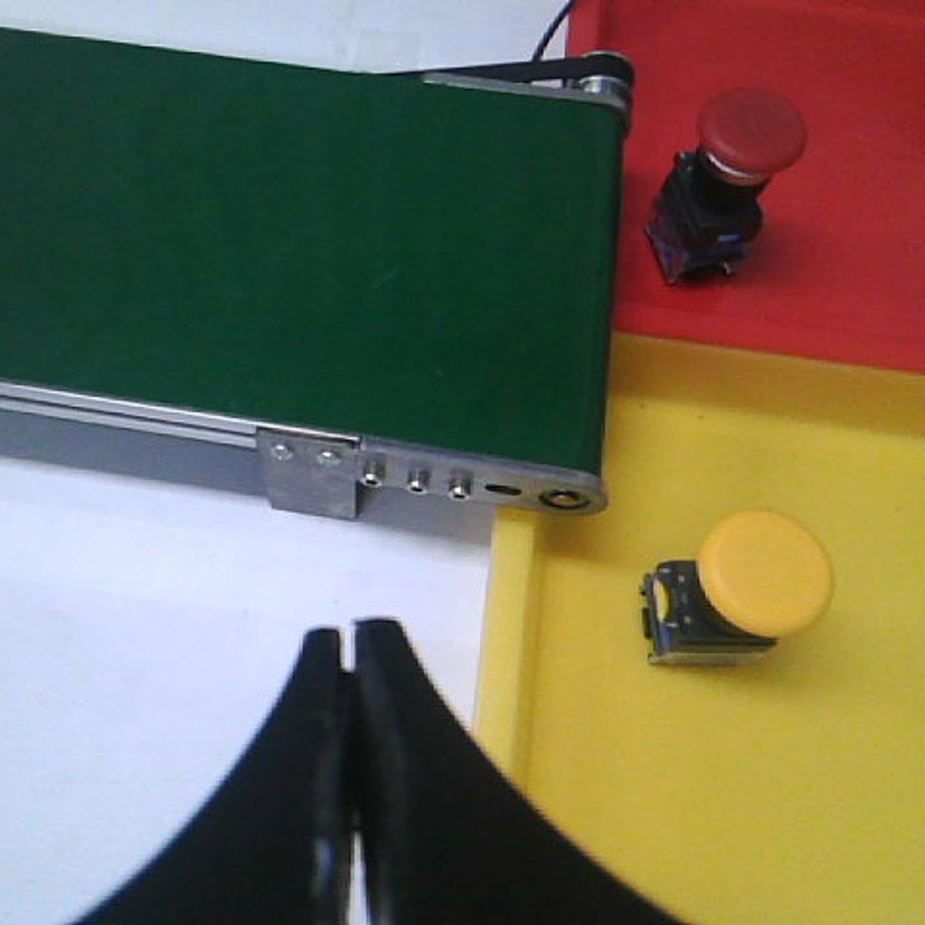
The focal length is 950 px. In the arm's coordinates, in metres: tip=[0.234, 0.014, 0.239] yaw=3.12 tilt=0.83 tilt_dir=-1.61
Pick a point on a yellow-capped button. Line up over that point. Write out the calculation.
Yellow-capped button: at (764, 569)
Going straight down, the gripper lands at: (361, 844)
Error right in the picture ≈ 0.118 m
Error up in the picture ≈ 0.066 m
Picture right, in the arm's axes = (cos(yaw), sin(yaw)) = (cos(3.12), sin(3.12)) = (-1.000, 0.022)
Picture up, in the arm's axes = (-sin(yaw), cos(yaw)) = (-0.022, -1.000)
Move = error right × picture right + error up × picture up = 0.118 × (-1.000, 0.022) + 0.066 × (-0.022, -1.000) = (-0.119, -0.063) m
Target = tip + move = (0.234, 0.014) + (-0.119, -0.063) = (0.115, -0.049) m
Distance to move = √((-0.119)² + (-0.063)²) = 0.135 m
Lined up to begin with (within 0.02 m)? 0.135 ≥ 0.02, so no
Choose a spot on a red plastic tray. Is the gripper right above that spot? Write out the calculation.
Red plastic tray: at (854, 274)
Going straight down, the gripper lands at: (361, 844)
Error right in the picture ≈ 0.215 m
Error up in the picture ≈ 0.220 m
Picture right, in the arm's axes = (cos(yaw), sin(yaw)) = (cos(3.12), sin(3.12)) = (-1.000, 0.022)
Picture up, in the arm's axes = (-sin(yaw), cos(yaw)) = (-0.022, -1.000)
Move = error right × picture right + error up × picture up = 0.215 × (-1.000, 0.022) + 0.220 × (-0.022, -1.000) = (-0.220, -0.215) m
Target = tip + move = (0.234, 0.014) + (-0.220, -0.215) = (0.014, -0.201) m
Distance to move = √((-0.220)² + (-0.215)²) = 0.308 m
Lined up (within 0.02 m)? 0.308 ≥ 0.02, so no
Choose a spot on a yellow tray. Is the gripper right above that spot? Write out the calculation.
Yellow tray: at (789, 789)
Going straight down, the gripper lands at: (361, 844)
Error right in the picture ≈ 0.145 m
Error up in the picture ≈ 0.015 m
Picture right, in the arm's axes = (cos(yaw), sin(yaw)) = (cos(3.12), sin(3.12)) = (-1.000, 0.022)
Picture up, in the arm's axes = (-sin(yaw), cos(yaw)) = (-0.022, -1.000)
Move = error right × picture right + error up × picture up = 0.145 × (-1.000, 0.022) + 0.015 × (-0.022, -1.000) = (-0.145, -0.012) m
Target = tip + move = (0.234, 0.014) + (-0.145, -0.012) = (0.089, 0.002) m
Distance to move = √((-0.145)² + (-0.012)²) = 0.145 m
Lined up (within 0.02 m)? 0.145 ≥ 0.02, so no
